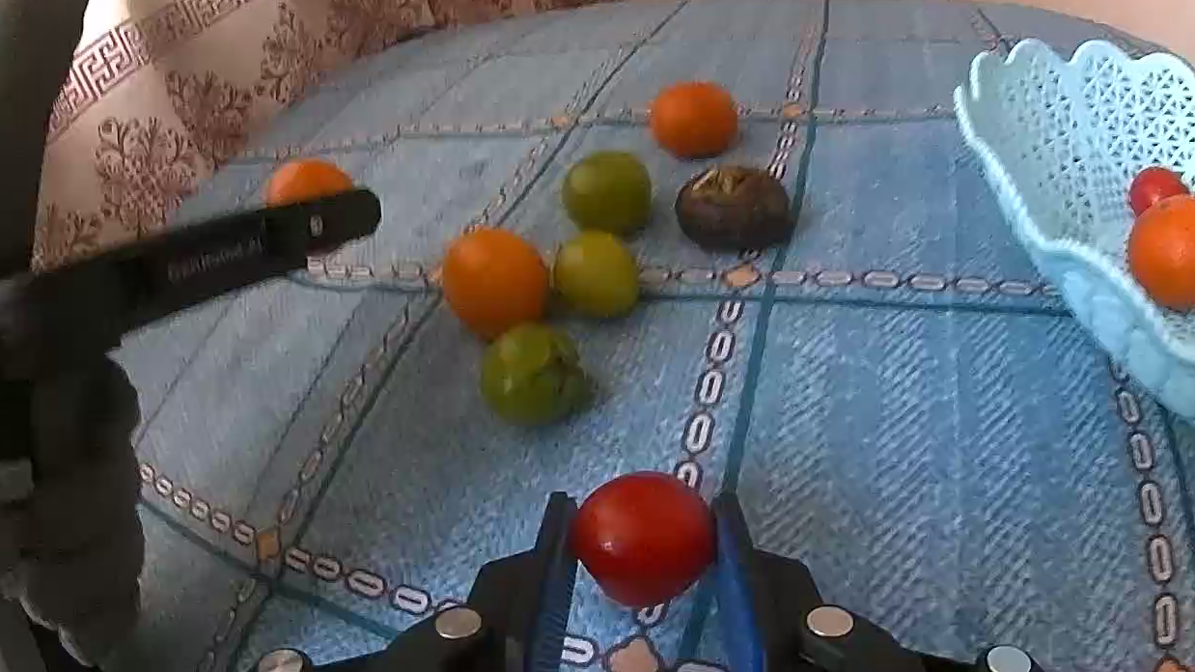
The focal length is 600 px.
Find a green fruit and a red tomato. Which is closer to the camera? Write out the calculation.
Green fruit: pixel (604, 185), depth ≈ 21.3 cm
Red tomato: pixel (642, 534), depth ≈ 10.6 cm
Comparison: 10.6 < 21.3
Answer: red tomato
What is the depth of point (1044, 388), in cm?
14.1
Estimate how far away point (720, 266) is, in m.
0.206
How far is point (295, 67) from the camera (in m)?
0.503
